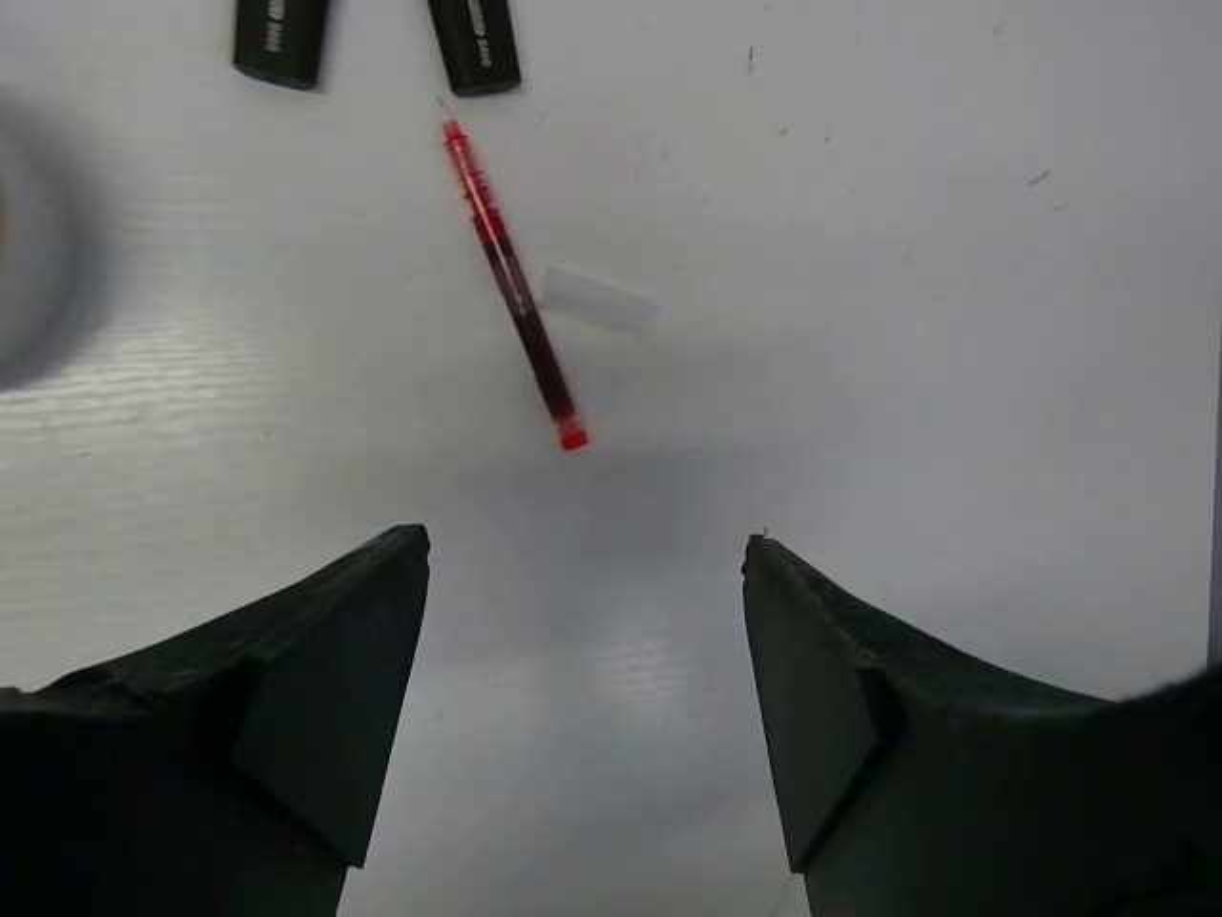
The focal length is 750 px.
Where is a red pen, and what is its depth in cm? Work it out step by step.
Position in the image: (489, 228)
Edge pixels: (447, 119), (577, 448)
Size in the image = √((577 − 447)² + (448 − 119)²) = 354 px
True size ≈ 11.6 cm
Distance from the camera = focal length × true size ÷ size in the image = 750 × 11.6 ÷ 354 = 24.6 cm
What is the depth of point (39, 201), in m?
0.207
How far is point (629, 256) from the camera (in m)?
0.271
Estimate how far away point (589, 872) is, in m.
0.288
